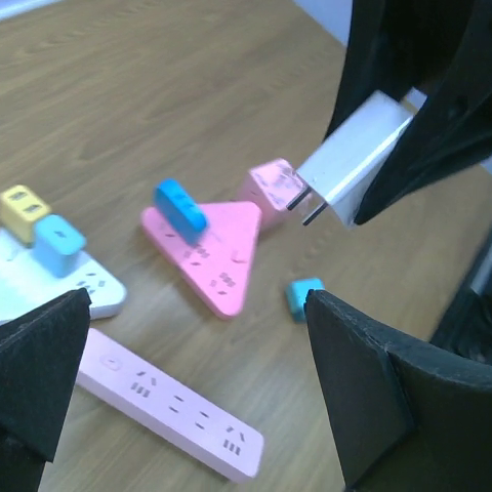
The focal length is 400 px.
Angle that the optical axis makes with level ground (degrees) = 57 deg
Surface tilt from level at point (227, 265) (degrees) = 11 deg
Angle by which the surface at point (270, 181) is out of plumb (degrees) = 89 deg
